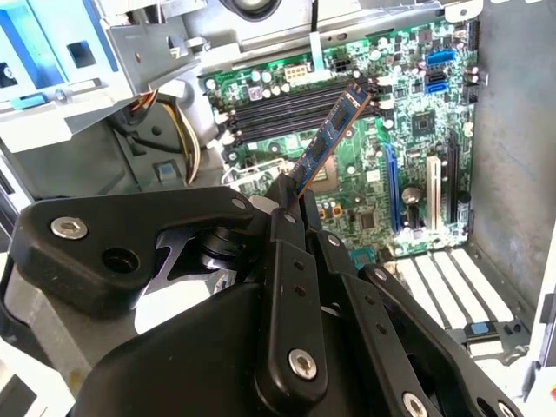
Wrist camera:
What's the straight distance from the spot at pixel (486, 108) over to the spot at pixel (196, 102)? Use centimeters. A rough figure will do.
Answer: about 27 centimeters
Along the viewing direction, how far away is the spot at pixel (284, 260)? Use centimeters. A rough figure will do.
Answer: about 9 centimeters
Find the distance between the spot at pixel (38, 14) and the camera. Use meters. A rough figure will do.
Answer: about 0.16 meters
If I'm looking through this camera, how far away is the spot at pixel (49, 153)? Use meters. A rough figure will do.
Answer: about 0.24 meters
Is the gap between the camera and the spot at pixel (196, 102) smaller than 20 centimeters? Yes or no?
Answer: no
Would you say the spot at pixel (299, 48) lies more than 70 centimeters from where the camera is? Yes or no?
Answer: no
